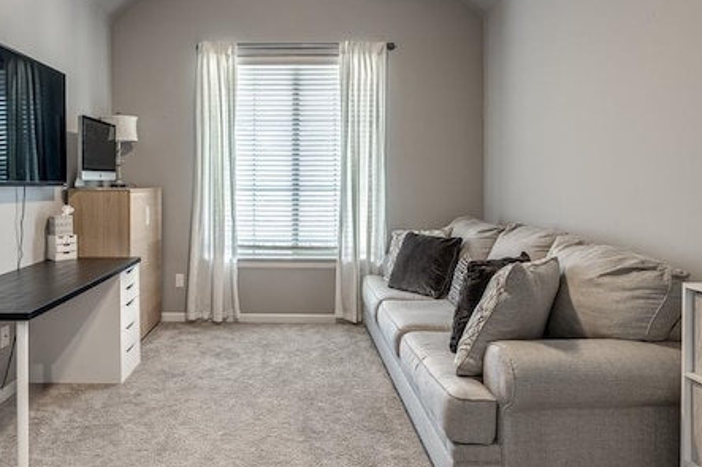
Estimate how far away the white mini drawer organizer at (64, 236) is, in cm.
338.7
